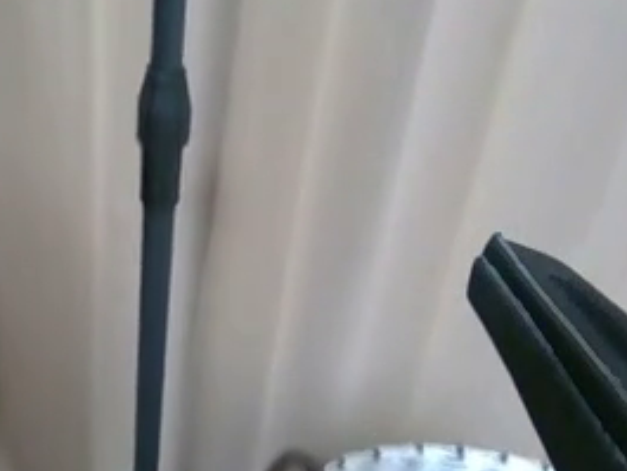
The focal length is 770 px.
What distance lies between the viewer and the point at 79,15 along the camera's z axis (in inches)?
25.30

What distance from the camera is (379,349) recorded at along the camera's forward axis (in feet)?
2.721

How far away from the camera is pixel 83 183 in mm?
737

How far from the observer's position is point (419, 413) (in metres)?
0.880

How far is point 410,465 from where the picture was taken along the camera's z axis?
2.392 feet

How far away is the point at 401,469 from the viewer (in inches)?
28.64

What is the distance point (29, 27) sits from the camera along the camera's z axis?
2.104 feet
